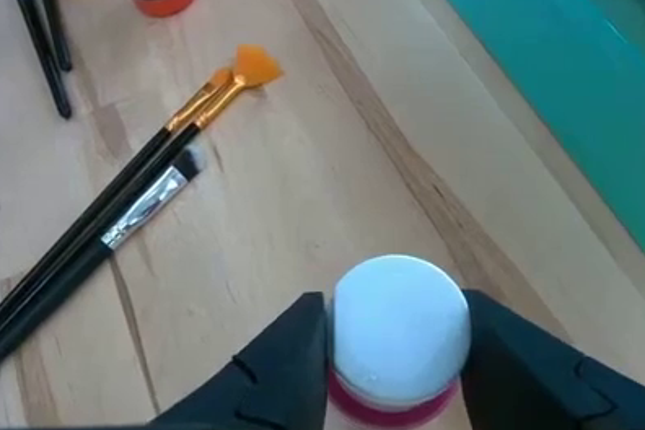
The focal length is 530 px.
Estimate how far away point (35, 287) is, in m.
0.200
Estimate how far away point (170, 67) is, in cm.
24.5
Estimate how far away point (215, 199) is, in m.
0.215
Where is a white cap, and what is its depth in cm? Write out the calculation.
Position in the image: (354, 339)
Endpoints: (401, 256), (401, 408)
Span in pixels = 408 - 256 = 152 px
True span ≈ 2.6 cm
Distance = focal length * true span / span in pixels = 530 * 2.6 / 152 = 9.1 cm
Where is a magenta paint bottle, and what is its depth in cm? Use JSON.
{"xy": [398, 367], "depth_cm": 9.0}
